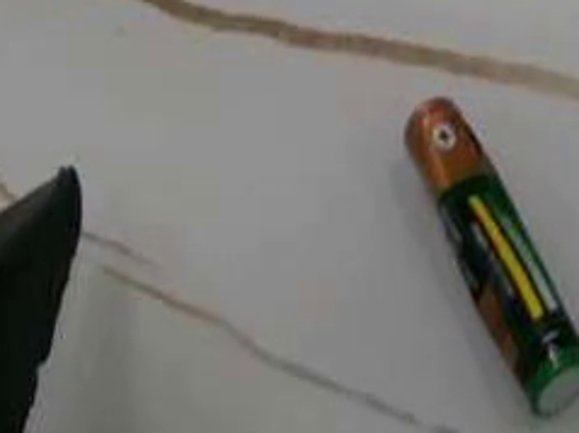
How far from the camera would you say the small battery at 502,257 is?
around 11.5 centimetres
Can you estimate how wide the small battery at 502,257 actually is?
around 1.1 centimetres
